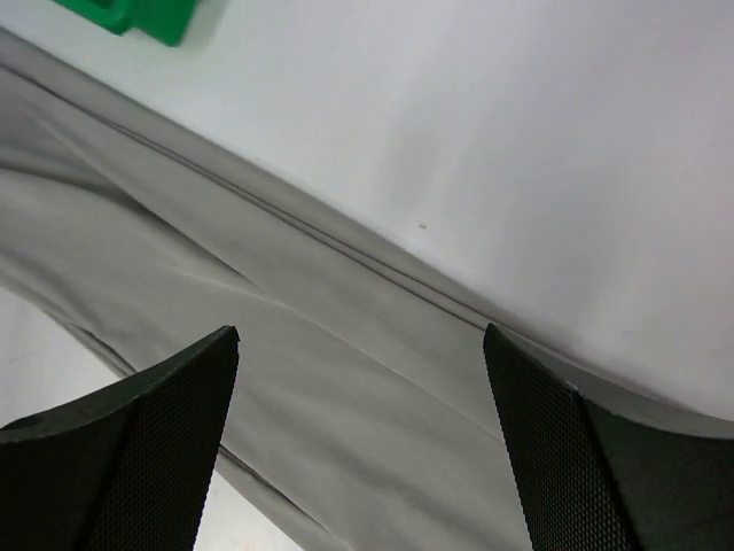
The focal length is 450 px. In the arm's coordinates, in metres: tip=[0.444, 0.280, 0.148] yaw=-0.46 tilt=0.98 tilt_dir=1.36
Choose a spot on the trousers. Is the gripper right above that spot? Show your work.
Trousers: at (288, 333)
Going straight down, the gripper lands at: (433, 324)
Offset right in the image ≈ -0.100 m
Offset up in the image ≈ -0.007 m
Image right, in the arm's axes = (cos(yaw), sin(yaw)) = (cos(-0.46), sin(-0.46)) = (0.896, -0.444)
Image up, in the arm's axes = (-sin(yaw), cos(yaw)) = (0.444, 0.896)
Move = offset right * image right + offset up * image up = -0.100 * (0.896, -0.444) + (-0.007) * (0.444, 0.896) = (-0.093, 0.038) m
New position = tip + move = (0.444, 0.280) + (-0.093, 0.038) = (0.351, 0.318) m
Distance to move = sqrt((-0.093)^2 + 0.038^2) = 0.100 m
Lined up (within 0.02 m)? 0.100 >= 0.02, so no
